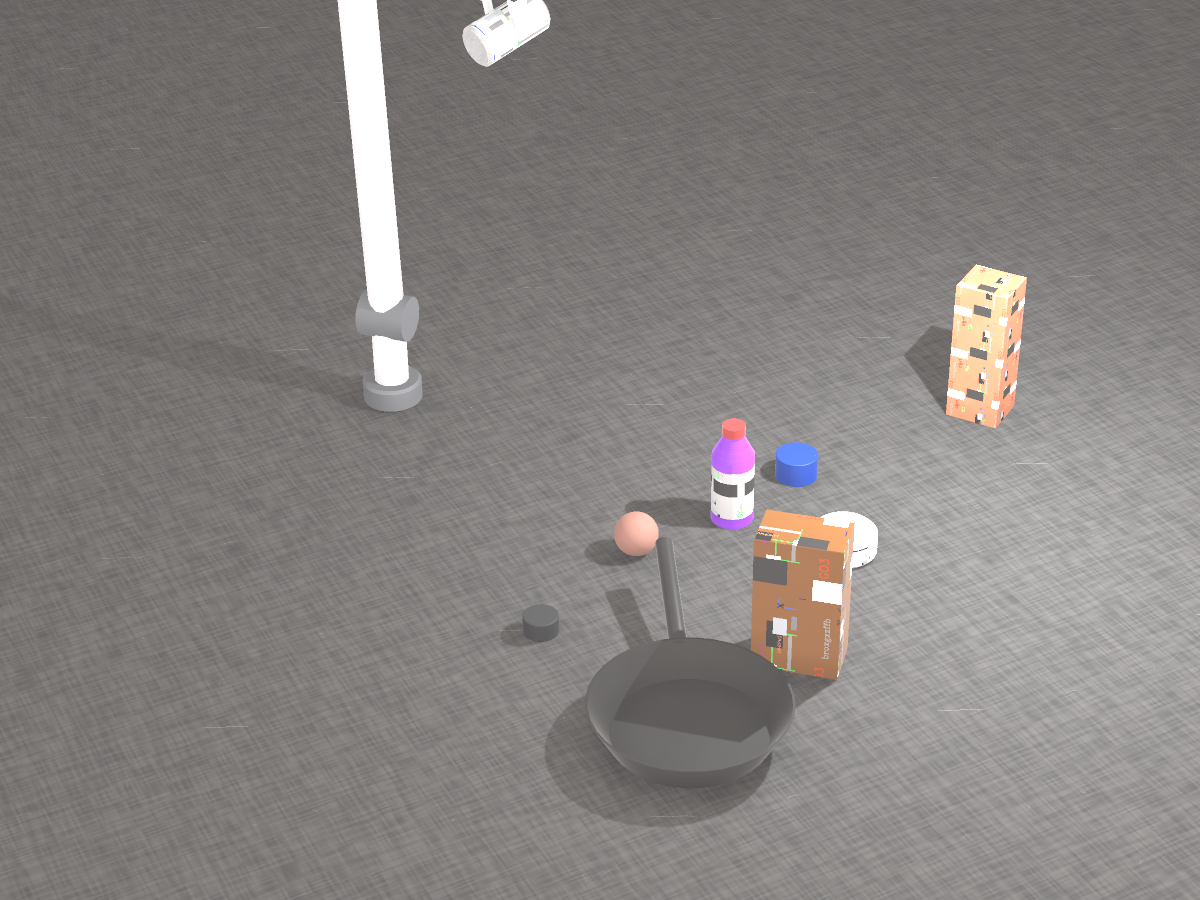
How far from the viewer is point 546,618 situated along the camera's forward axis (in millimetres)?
2847

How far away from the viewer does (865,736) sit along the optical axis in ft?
8.844

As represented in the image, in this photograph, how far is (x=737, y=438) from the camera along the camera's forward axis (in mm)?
2982

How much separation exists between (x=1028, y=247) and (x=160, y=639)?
1548 mm

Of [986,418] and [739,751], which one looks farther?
[986,418]

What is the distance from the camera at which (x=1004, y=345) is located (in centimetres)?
316.5

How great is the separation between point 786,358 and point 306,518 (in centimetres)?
76.1

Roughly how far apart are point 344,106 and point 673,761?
72.27 inches

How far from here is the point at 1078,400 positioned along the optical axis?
3294mm

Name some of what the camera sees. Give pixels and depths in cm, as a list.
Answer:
- bottle [732,477]: 299.8 cm
- cylinder [540,623]: 283.9 cm

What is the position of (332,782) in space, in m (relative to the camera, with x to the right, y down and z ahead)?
(-0.300, 0.373, 2.640)

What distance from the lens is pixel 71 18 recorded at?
176.24 inches

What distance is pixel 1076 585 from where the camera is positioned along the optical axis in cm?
293.2

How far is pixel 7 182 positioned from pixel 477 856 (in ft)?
6.010

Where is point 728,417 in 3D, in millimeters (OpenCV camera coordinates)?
(178, -45, 3268)

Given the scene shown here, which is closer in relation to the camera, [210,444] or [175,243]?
[210,444]

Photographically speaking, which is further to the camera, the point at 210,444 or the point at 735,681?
the point at 210,444

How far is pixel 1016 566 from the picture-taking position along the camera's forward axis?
296.7cm
